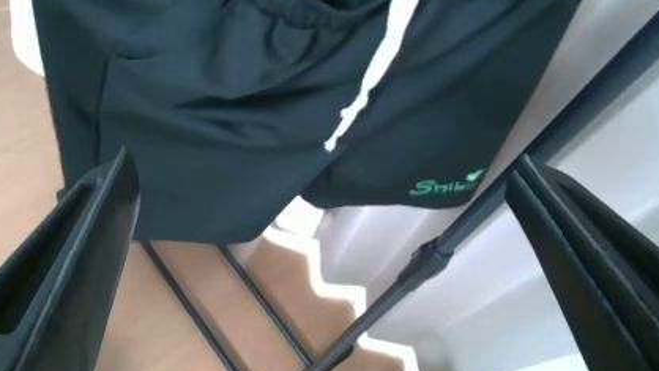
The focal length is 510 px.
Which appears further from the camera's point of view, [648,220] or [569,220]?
[648,220]

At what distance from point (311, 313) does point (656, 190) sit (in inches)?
35.13

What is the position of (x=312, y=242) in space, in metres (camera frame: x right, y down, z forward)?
(-0.047, 0.153, 1.354)

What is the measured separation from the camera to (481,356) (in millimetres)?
1058

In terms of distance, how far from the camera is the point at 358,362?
1.33 meters

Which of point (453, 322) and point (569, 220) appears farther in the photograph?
point (453, 322)

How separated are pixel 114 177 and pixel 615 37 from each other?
1.899 ft

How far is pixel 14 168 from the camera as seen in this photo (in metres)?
1.35

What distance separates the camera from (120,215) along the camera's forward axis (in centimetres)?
13.4

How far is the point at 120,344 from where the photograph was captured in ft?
3.83

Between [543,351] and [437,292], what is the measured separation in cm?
22.5

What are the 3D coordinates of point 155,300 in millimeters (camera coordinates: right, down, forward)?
(-442, 292, 1247)

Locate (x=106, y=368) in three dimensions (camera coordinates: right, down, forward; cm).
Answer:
(-51.5, 42.2, 111.8)

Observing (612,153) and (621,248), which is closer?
(621,248)

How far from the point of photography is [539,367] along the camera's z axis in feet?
2.95

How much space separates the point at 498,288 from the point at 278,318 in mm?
573

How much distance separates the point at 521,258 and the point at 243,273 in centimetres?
72.4

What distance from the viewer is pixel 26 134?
1411 millimetres

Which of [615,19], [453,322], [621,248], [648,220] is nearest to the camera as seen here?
[621,248]

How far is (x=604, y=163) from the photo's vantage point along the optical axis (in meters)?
0.63

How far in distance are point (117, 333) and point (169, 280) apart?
18.0cm

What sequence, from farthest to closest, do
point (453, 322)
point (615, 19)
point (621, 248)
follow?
1. point (453, 322)
2. point (615, 19)
3. point (621, 248)

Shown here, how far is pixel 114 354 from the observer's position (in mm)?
1147
